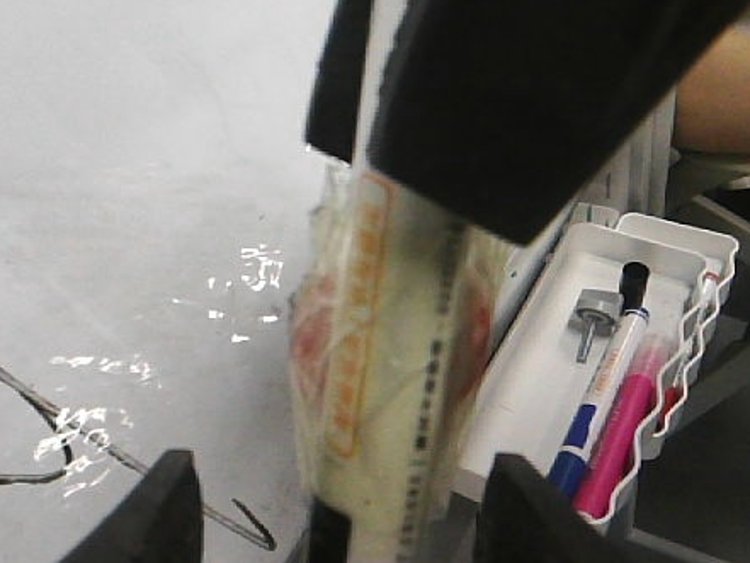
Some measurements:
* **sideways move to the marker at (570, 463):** right by 12 cm
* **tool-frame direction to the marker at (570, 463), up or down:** down
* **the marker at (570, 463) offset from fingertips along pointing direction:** 26 cm
